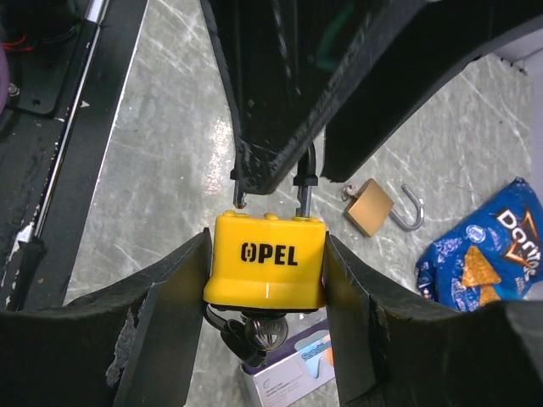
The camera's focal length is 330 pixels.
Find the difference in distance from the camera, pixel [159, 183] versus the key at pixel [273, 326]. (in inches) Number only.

9.2

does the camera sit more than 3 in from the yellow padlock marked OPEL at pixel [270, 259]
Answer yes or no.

yes

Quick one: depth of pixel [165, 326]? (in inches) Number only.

3.6

